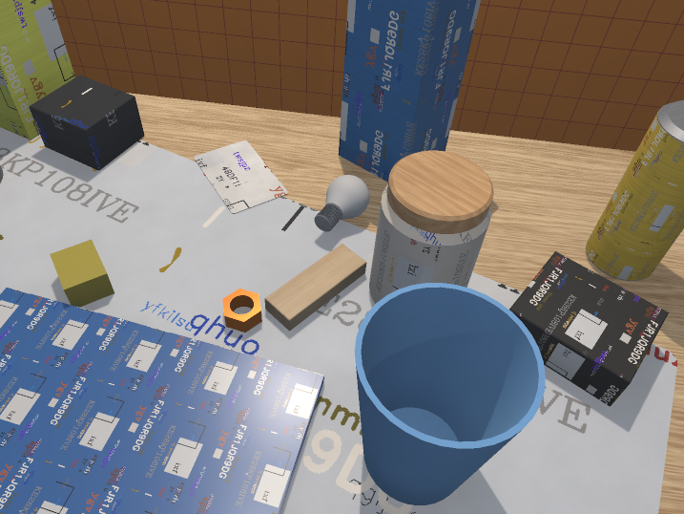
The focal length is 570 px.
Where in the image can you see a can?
(655,193)

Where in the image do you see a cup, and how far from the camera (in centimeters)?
(442, 387), 34.8 centimeters

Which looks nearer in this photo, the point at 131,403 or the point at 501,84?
the point at 131,403

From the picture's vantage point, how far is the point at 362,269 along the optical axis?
436 millimetres

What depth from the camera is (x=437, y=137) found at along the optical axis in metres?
0.515

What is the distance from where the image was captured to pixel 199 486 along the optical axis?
322 mm

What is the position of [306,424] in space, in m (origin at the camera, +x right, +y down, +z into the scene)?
(-0.022, 0.102, 0.350)

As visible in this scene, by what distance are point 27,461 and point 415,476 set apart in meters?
0.220

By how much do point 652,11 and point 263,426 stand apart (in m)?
0.785

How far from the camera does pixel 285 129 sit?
56.1 centimetres

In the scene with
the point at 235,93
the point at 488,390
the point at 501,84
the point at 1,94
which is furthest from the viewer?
the point at 235,93

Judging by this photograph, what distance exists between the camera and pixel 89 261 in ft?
1.337

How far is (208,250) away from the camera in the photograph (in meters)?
0.451

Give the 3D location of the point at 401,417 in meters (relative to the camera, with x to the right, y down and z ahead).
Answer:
(0.037, 0.101, 0.363)

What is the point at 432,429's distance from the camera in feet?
1.177

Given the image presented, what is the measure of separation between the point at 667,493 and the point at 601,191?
0.271 meters

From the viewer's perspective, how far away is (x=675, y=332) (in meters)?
0.424

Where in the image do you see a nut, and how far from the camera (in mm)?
[242, 301], 412 mm

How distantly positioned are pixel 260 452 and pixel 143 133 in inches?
13.29

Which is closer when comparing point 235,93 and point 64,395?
point 64,395
